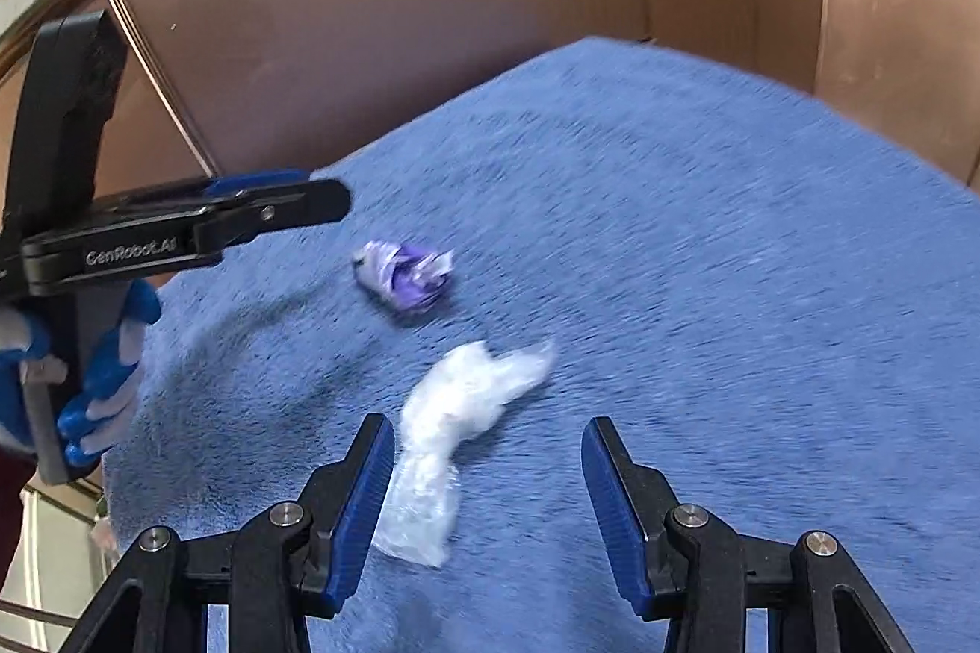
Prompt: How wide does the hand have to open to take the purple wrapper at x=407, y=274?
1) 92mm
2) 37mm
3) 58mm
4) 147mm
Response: 2) 37mm

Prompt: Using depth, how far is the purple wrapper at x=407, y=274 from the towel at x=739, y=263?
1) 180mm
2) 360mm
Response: 1) 180mm

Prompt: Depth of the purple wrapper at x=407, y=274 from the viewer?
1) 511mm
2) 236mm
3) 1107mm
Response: 2) 236mm

